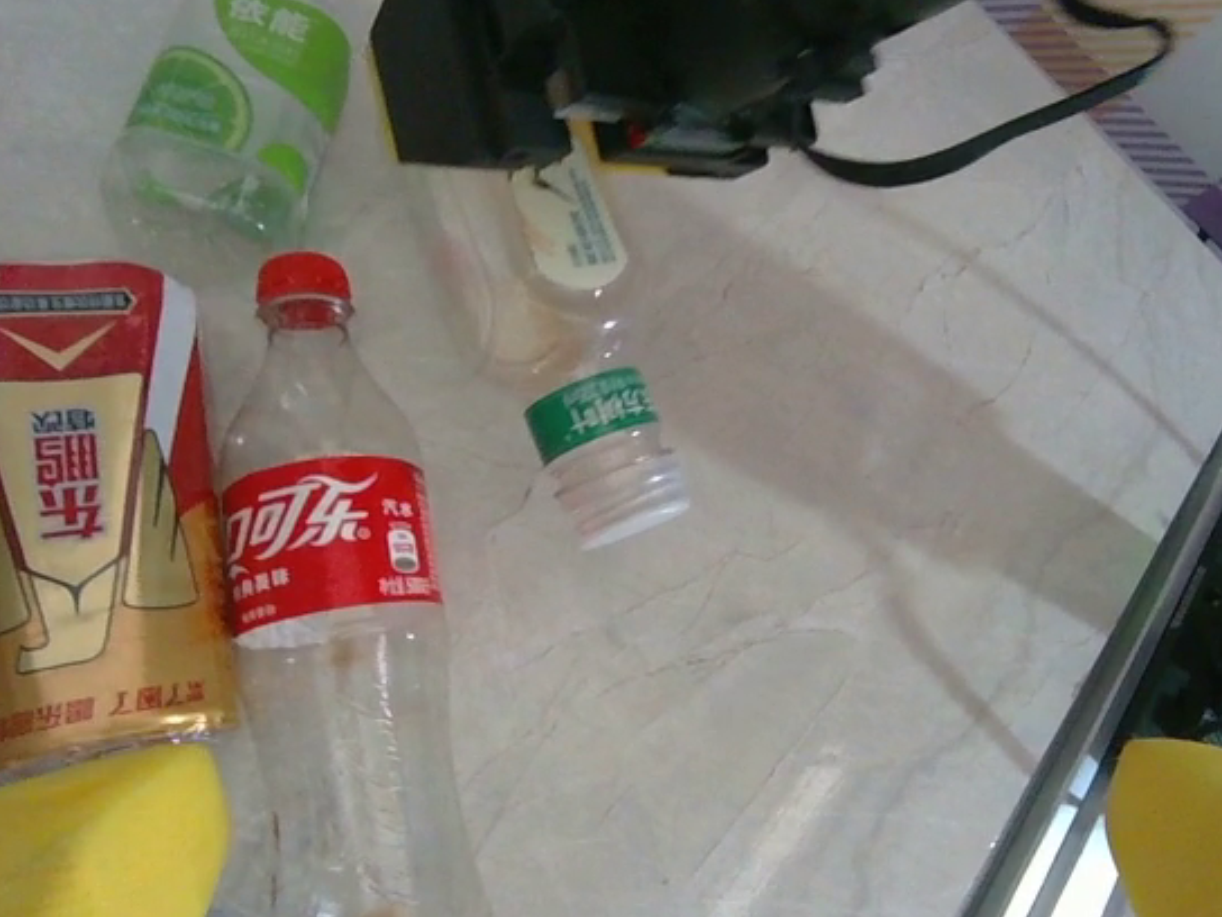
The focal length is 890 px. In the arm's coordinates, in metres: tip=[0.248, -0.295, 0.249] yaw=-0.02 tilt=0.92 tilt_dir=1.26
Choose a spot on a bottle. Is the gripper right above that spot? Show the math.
Bottle: at (380, 909)
Spot straight below the gripper: (426, 827)
Error right in the image ≈ -0.011 m
Error up in the image ≈ -0.022 m
Image right, in the arm's axes = (cos(yaw), sin(yaw)) = (cos(-0.02), sin(-0.02)) = (1.000, -0.020)
Image up, in the arm's axes = (-sin(yaw), cos(yaw)) = (0.020, 1.000)
Move = error right × image right + error up × image up = -0.011 × (1.000, -0.020) + (-0.022) × (0.020, 1.000) = (-0.011, -0.022) m
New position = tip + move = (0.248, -0.295) + (-0.011, -0.022) = (0.237, -0.317) m
Distance to move = √((-0.011)² + (-0.022)²) = 0.025 m
Lined up (within 0.02 m)? 0.025 ≥ 0.02, so no
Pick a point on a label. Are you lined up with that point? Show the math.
Label: at (329, 533)
Spot straight below the gripper: (426, 827)
Error right in the image ≈ -0.040 m
Error up in the image ≈ 0.076 m
Image right, in the arm's axes = (cos(yaw), sin(yaw)) = (cos(-0.02), sin(-0.02)) = (1.000, -0.020)
Image up, in the arm's axes = (-sin(yaw), cos(yaw)) = (0.020, 1.000)
Move = error right × image right + error up × image up = -0.040 × (1.000, -0.020) + 0.076 × (0.020, 1.000) = (-0.038, 0.077) m
New position = tip + move = (0.248, -0.295) + (-0.038, 0.077) = (0.210, -0.218) m
Distance to move = √((-0.038)² + 0.077²) = 0.086 m
Lined up (within 0.02 m)? 0.086 ≥ 0.02, so no
